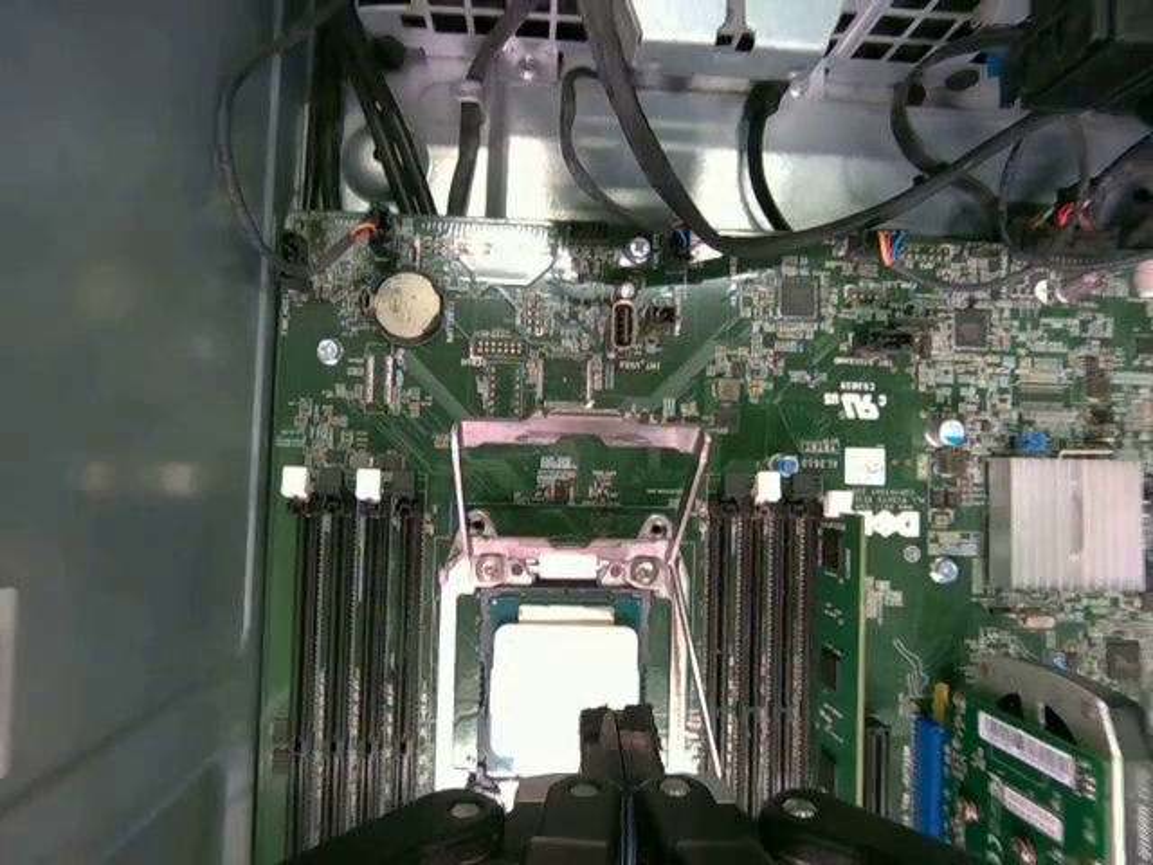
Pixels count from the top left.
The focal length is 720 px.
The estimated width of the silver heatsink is 5 cm.
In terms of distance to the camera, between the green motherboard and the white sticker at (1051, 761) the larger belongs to the green motherboard.
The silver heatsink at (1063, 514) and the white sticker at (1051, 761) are 8 cm apart.
